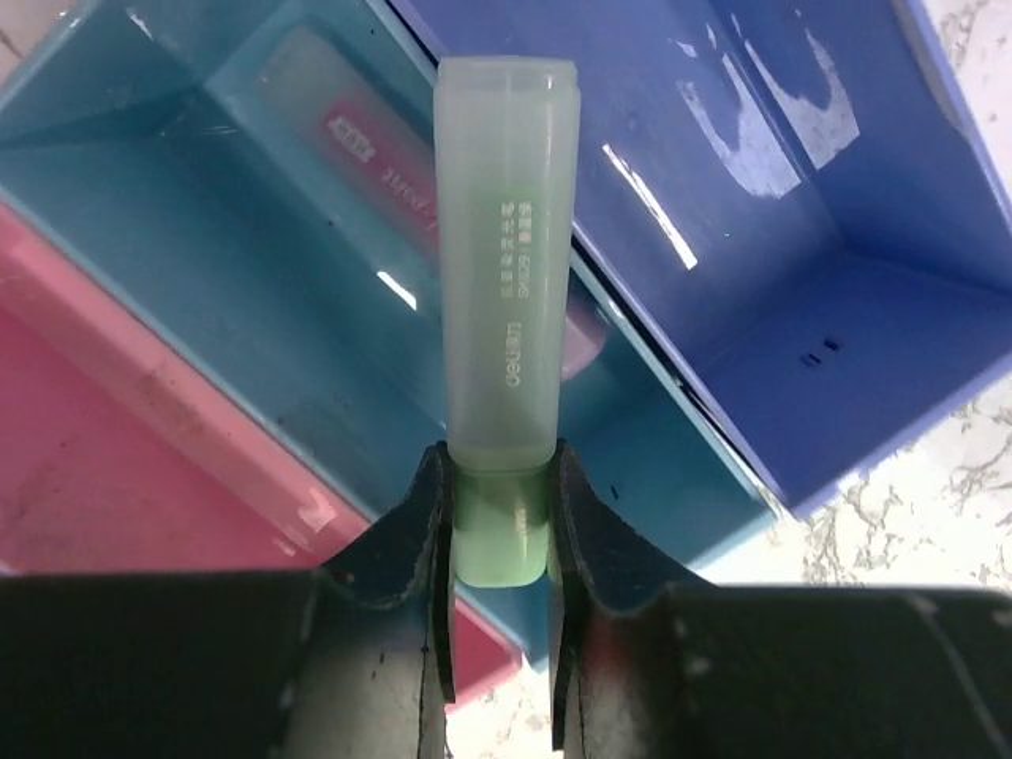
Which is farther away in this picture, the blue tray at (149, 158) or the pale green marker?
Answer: The blue tray.
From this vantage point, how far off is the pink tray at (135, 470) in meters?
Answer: 0.192 m.
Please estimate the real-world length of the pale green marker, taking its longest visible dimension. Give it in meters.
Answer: 0.098 m.
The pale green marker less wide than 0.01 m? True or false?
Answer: False.
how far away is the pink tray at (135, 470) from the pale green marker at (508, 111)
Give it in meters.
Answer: 0.166 m.
